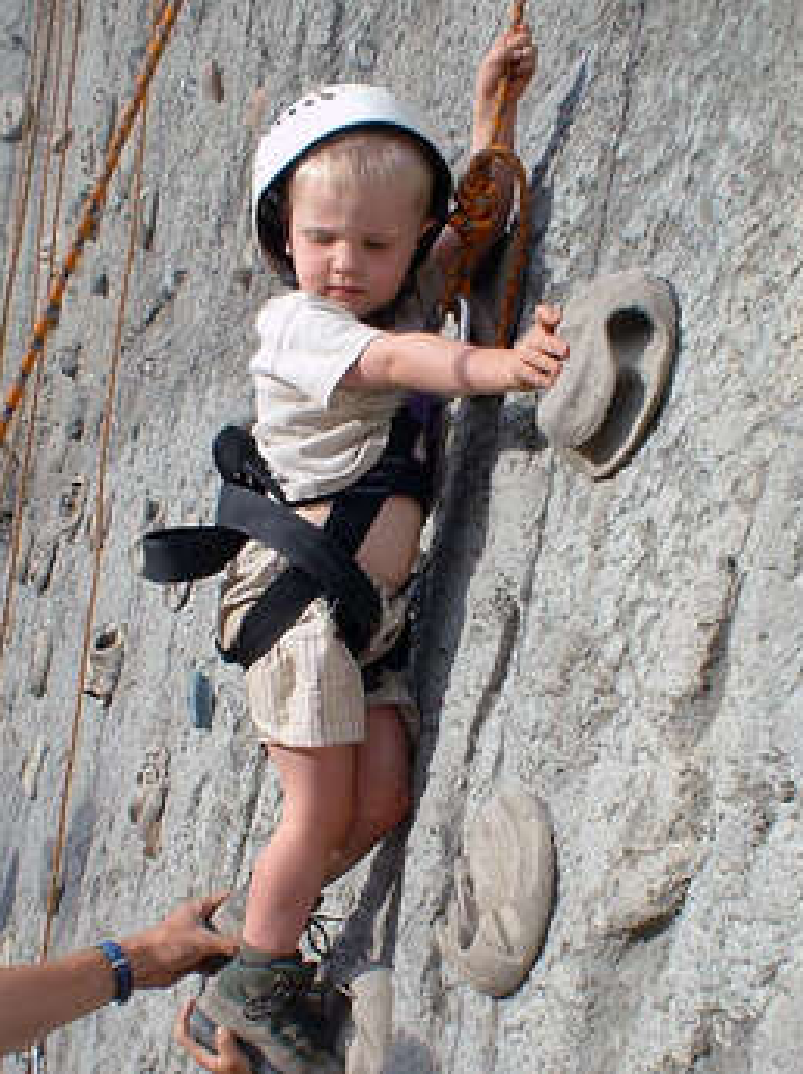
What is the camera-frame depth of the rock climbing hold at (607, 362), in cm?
100.4
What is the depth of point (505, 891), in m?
1.012
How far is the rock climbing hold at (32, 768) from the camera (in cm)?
282.8
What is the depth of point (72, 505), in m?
3.072
